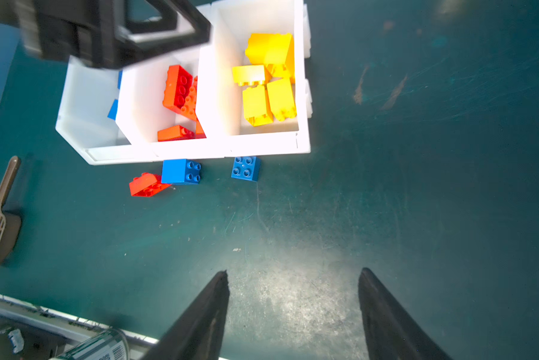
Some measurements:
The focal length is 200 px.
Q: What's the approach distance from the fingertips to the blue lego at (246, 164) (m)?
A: 0.190 m
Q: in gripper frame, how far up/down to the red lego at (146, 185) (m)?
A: 0.067 m down
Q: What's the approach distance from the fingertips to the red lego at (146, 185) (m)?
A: 0.191 m
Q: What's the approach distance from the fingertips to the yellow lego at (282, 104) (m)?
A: 0.213 m
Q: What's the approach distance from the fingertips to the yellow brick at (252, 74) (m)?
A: 0.245 m
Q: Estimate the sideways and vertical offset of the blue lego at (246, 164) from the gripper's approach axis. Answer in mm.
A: 55 mm to the left, 35 mm down
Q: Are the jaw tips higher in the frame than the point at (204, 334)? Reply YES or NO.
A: YES
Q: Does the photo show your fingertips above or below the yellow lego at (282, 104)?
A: below
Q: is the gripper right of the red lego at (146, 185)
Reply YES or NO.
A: YES
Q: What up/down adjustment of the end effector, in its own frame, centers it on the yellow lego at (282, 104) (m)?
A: 0.036 m up
